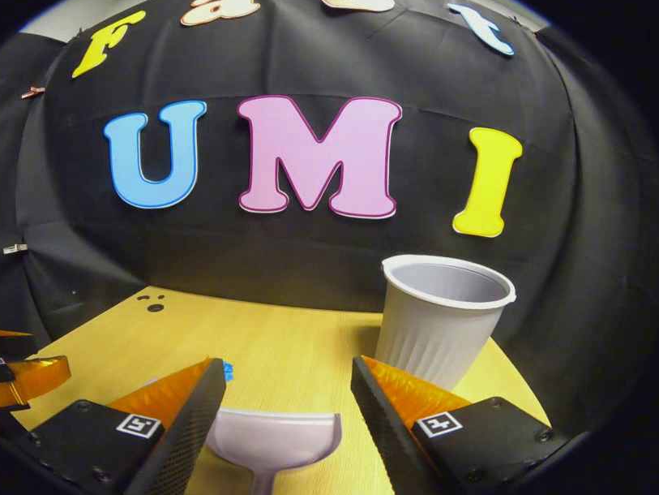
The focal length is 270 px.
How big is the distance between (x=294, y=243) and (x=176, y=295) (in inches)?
15.47

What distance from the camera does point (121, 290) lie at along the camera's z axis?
58.4 cm

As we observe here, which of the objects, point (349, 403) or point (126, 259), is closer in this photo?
point (349, 403)

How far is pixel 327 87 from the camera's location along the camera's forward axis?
41.3 cm

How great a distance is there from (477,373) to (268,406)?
0.423 m

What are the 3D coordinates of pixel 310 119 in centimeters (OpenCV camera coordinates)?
(-2.7, -27.6, 44.0)

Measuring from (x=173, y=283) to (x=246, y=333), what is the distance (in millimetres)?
275

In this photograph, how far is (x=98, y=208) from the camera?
1.593ft

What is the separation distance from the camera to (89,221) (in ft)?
1.619

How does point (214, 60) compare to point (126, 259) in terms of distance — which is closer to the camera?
point (214, 60)

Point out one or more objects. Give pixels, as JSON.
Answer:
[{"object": "white ribbed garbage bin", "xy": [441, 316]}, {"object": "pale pink dustpan", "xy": [274, 440]}]

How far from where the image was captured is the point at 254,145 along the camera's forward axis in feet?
1.504

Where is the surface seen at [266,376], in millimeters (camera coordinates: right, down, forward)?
(-110, 278, 423)

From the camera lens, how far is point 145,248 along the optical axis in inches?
21.91

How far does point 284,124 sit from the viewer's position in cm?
44.1

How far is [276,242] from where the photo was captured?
54.5 cm

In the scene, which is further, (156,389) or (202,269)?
(202,269)

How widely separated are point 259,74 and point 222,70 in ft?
0.287
